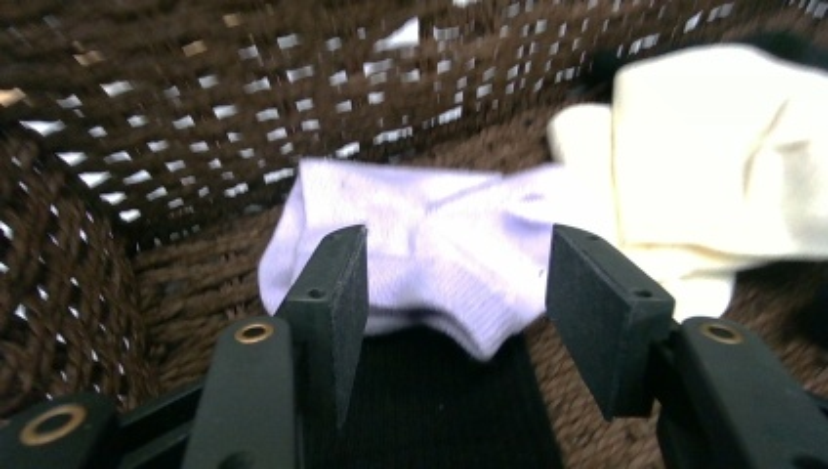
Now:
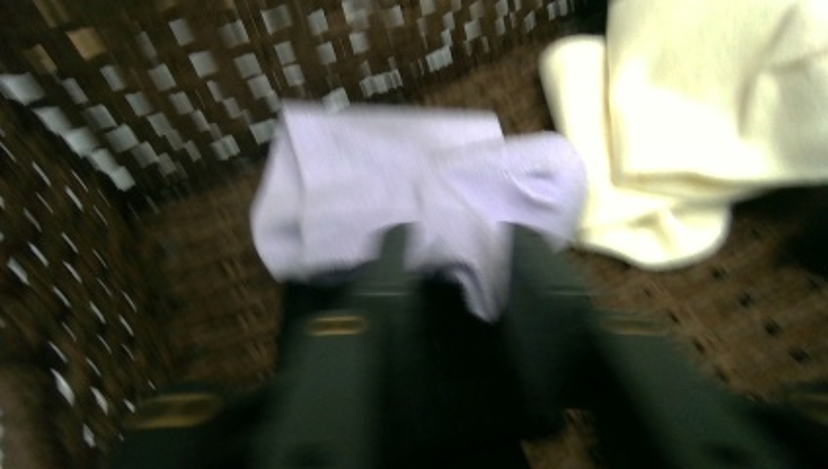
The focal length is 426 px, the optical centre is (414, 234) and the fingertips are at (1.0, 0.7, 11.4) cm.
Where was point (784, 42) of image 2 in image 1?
[781, 124]
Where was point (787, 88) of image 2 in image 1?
[788, 168]
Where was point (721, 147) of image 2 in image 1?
[725, 218]
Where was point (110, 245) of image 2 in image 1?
[114, 287]
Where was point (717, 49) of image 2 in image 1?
[720, 127]
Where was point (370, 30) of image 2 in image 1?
[388, 90]
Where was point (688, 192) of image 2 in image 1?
[692, 259]
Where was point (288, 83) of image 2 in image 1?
[305, 136]
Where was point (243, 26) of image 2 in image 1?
[268, 83]
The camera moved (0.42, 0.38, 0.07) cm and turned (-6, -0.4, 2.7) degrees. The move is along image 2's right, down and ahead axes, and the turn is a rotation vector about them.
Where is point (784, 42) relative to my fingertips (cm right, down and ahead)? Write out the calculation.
In image 1: (781, 124)
Lens distortion: small
Corrected for the turn = (781, 124) rotated by (6, 0.4, -2.7) degrees = (793, 56)
Shift in y = 56 - 42 = 14 px
Pixels from centre = 56 - 234 = -178 px
Depth = (focal length * move down - pixels from centre * move ahead) / shift = (426 * 0.38 - (-178) * 0.07) / 14 = (161.88 - (-12.46)) / 14 = 174.34 / 14 = 12.5 cm
Right of the camera: about 11.0 cm
Down from the camera: about -5.7 cm
From the fingertips = (right, down, depth) - fingertips = (11.0, -5.7, 12.5) - (1.0, 0.7, 11.4) = (10.0, -6.4, 1.1) cm
Between the fingers? no
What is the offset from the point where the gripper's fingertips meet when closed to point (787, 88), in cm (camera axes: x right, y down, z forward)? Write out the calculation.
In image 1: (788, 168)
Lens distortion: small
Corrected for the turn = (788, 168) rotated by (6, 0.4, -2.7) degrees = (798, 102)
Shift in y = 102 - 88 = 14 px
Pixels from centre = 102 - 234 = -132 px
Depth = (focal length * move down - pixels from centre * move ahead) / shift = (426 * 0.38 - (-132) * 0.07) / 14 = (161.88 - (-9.24)) / 14 = 171.12 / 14 = 12.2 cm
Right of the camera = (x - centre x) * depth / focal length = (787 - 414) * 12.2 / 426 = 10.7 cm
Down from the camera = (y - centre y) * depth / focal length = (88 - 234) * 12.2 / 426 = -4.2 cm
From the fingertips = (right, down, depth) - fingertips = (10.7, -4.2, 12.2) - (1.0, 0.7, 11.4) = (9.7, -4.9, 0.8) cm
Between the fingers? no
